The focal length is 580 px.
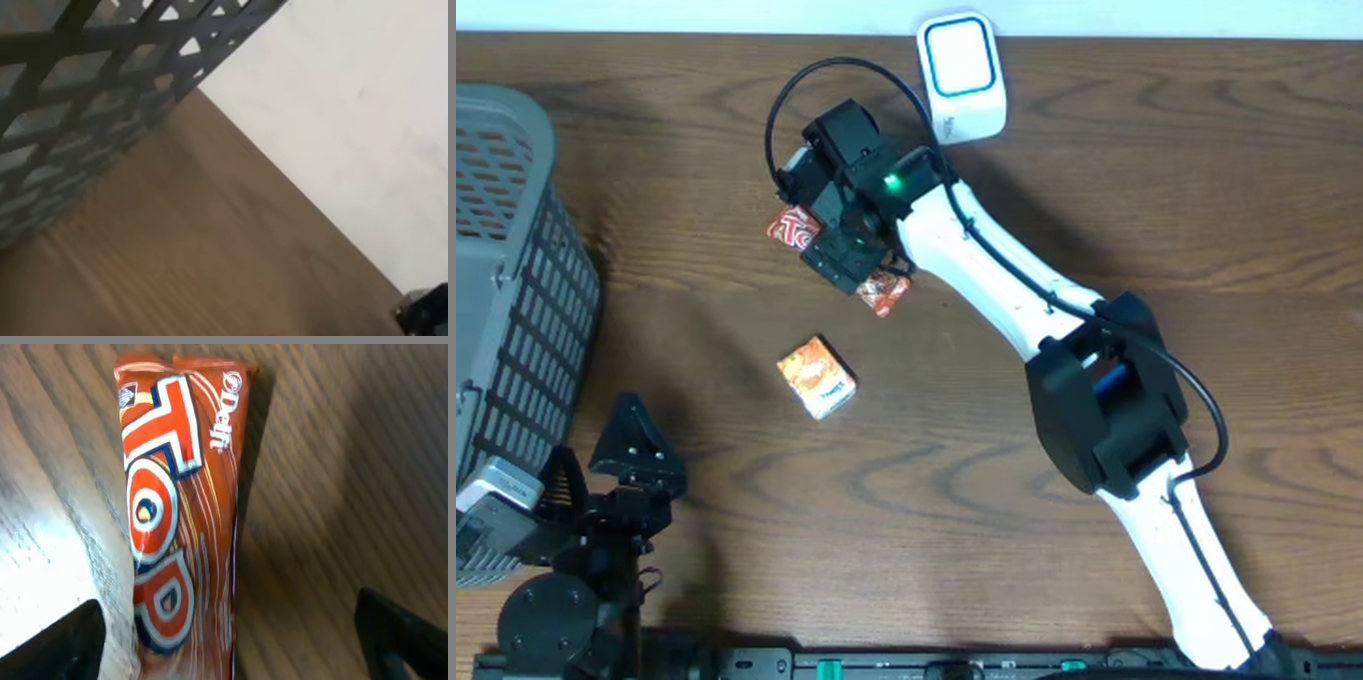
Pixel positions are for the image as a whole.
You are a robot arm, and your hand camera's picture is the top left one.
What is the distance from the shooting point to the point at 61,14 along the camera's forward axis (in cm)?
13.2

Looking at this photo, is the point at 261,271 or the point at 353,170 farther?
the point at 353,170

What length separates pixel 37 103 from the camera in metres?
0.168

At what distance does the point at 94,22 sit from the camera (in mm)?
151

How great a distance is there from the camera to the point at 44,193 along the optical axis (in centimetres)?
26.4

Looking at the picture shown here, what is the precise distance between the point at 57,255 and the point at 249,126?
342 mm

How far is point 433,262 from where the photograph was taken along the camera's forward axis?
655 millimetres

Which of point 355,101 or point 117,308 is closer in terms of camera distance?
point 117,308

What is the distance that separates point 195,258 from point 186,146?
144 mm

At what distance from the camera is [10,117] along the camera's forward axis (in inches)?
6.45

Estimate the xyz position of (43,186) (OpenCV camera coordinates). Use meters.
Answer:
(-0.077, 0.008, 0.252)

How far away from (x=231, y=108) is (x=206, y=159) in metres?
0.112

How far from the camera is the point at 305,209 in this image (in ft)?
2.152

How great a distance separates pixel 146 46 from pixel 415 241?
0.541 m

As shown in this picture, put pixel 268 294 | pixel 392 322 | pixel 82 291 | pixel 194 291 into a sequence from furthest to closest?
pixel 392 322 > pixel 268 294 > pixel 194 291 > pixel 82 291

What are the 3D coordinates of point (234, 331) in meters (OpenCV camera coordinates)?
(0.009, 0.130, 0.448)

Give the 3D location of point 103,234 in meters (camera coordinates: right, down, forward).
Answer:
(-0.089, 0.050, 0.430)

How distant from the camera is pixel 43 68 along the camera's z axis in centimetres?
15.1

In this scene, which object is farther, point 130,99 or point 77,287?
point 77,287

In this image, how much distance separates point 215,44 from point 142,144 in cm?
31.6

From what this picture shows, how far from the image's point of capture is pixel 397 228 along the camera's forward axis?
65.8 cm

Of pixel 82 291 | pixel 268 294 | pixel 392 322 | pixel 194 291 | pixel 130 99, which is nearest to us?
pixel 130 99

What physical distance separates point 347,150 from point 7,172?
496 millimetres
